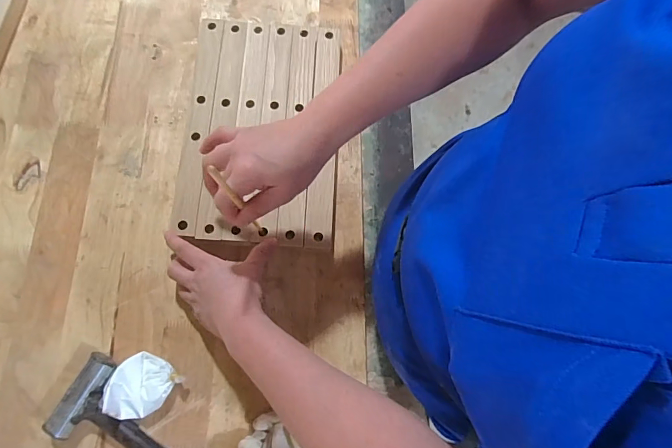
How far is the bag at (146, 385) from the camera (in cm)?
43.5
